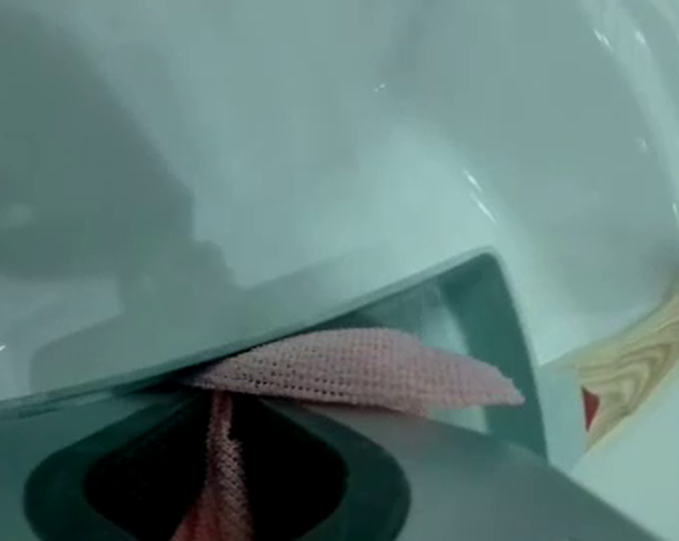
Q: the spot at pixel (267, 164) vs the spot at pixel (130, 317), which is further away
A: spot at pixel (267, 164)
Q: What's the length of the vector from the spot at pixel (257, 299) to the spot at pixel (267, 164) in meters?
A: 0.064
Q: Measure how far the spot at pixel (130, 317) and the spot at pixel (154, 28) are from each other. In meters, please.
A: 0.117
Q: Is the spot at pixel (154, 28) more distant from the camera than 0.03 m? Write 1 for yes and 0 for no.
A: 1
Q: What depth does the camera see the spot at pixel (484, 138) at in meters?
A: 0.164
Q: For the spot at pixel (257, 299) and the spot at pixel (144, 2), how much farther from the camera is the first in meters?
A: 0.067
